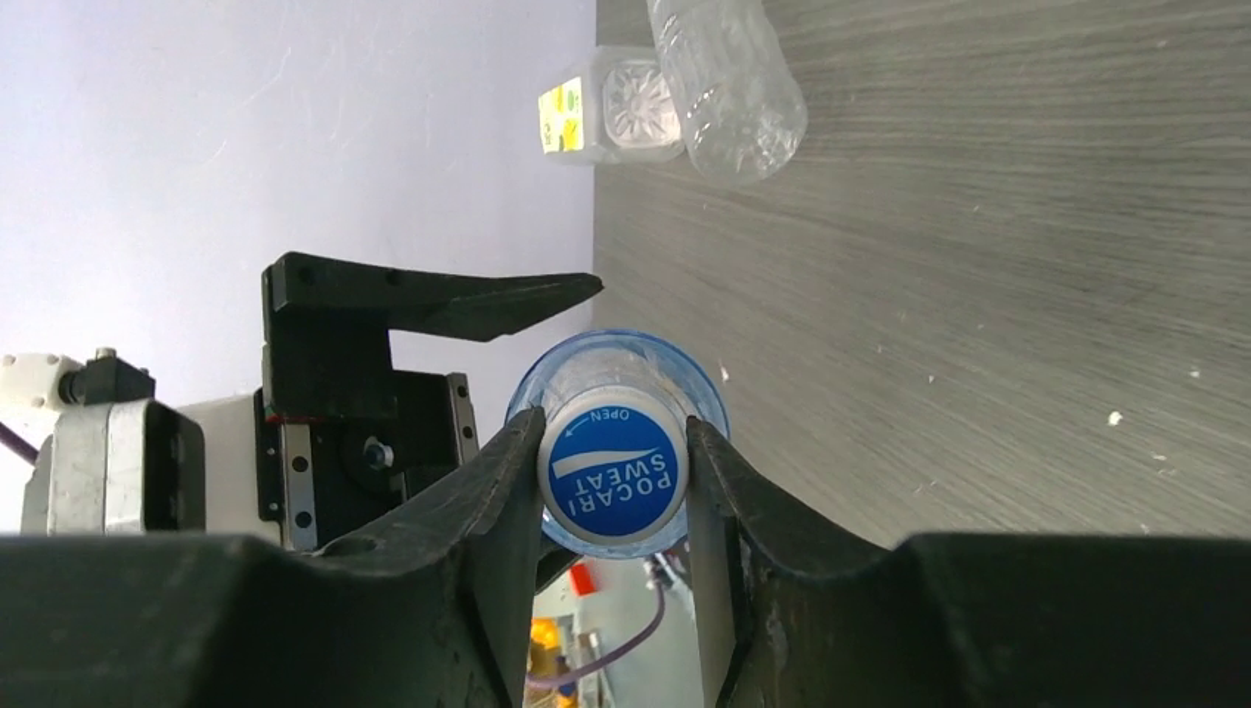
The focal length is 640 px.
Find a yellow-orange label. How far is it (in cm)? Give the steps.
Position in the image: (562, 139)
Opposite edges: (559, 85), (563, 151)
Span in pixels = sqrt((563 - 559)^2 + (151 - 85)^2) = 66 px
Real span ≈ 5.2 cm
Distance = focal length * real span / span in pixels = 640 * 5.2 / 66 = 50.4 cm
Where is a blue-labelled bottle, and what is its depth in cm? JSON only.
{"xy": [610, 401], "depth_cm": 12.8}
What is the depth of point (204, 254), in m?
0.673
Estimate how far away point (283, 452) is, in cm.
23.0
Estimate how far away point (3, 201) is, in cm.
60.1
